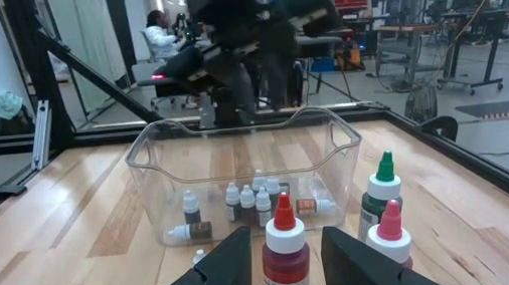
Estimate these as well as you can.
Question: Would sliding the green bottle at (382, 186) rightward in the image start closing the horizontal gap to the red bottle at (287, 250)?
Answer: no

Question: If the green bottle at (382, 186) is towed to the left on screen, is it being pulled toward the red bottle at (287, 250)?
Answer: yes

